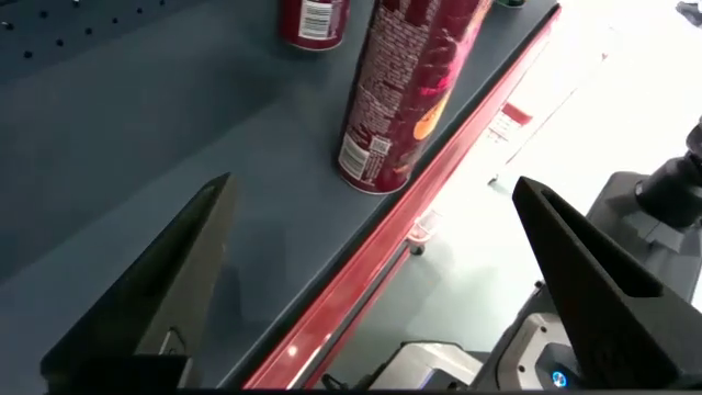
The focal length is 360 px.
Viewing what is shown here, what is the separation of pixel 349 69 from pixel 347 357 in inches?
36.64

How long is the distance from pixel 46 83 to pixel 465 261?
4.287 ft

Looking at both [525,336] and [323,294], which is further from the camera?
[525,336]

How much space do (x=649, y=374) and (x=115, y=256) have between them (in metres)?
0.253

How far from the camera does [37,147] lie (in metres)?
0.252

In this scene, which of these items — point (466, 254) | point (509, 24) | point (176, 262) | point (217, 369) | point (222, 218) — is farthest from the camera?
point (466, 254)

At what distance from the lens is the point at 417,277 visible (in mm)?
1264

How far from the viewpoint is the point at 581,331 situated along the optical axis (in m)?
0.091

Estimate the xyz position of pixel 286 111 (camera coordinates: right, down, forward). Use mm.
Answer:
(-54, -80, 312)

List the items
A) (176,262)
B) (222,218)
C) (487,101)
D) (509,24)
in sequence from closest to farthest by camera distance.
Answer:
1. (176,262)
2. (222,218)
3. (487,101)
4. (509,24)

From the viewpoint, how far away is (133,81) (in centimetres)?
30.0

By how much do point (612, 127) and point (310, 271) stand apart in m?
2.364

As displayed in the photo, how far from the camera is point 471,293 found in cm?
129.2

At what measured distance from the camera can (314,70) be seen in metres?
0.347

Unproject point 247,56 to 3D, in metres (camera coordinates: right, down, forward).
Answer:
(-0.097, -0.140, 0.341)

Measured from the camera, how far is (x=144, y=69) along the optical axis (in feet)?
1.014

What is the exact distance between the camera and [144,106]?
0.287 m

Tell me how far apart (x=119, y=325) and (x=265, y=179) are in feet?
0.678

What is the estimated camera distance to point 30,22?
26.9 centimetres

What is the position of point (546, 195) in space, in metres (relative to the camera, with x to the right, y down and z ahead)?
(0.063, -0.003, 0.115)

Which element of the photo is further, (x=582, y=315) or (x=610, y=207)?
(x=610, y=207)

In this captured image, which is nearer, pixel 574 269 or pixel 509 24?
pixel 574 269

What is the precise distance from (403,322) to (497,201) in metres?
0.730
